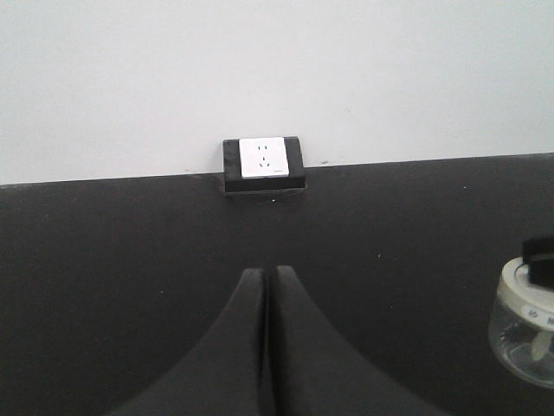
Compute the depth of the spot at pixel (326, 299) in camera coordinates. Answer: approximately 0.516 m
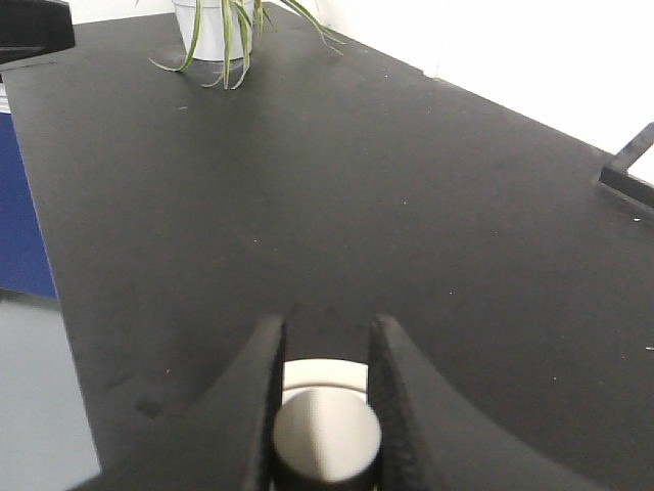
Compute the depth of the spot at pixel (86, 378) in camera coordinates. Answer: approximately 0.420 m
